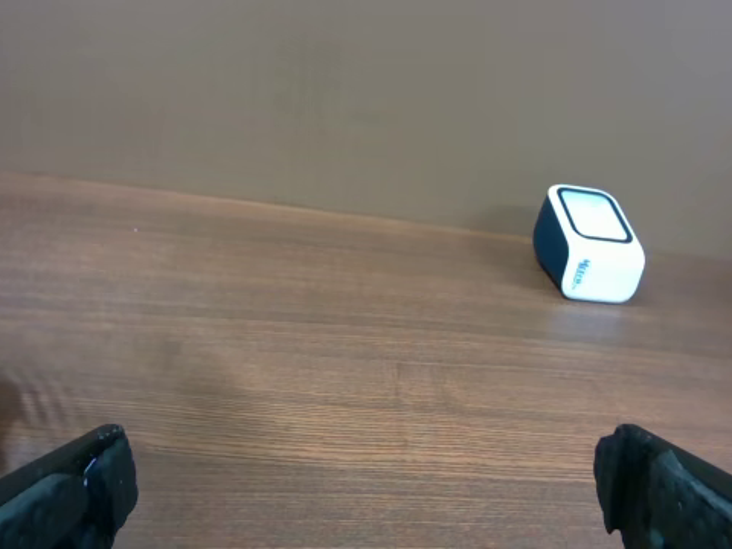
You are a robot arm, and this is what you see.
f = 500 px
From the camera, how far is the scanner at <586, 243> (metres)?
0.510 meters.
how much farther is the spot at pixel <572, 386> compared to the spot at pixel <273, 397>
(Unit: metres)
0.056 meters.
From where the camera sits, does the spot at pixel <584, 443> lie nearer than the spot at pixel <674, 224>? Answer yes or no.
Yes.
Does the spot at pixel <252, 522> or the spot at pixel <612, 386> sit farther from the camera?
The spot at pixel <612, 386>.
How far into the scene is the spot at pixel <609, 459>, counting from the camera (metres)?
0.095 meters.
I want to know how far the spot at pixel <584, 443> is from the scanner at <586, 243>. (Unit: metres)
0.233 meters.
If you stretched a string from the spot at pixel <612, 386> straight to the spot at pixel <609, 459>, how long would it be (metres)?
0.357 meters.
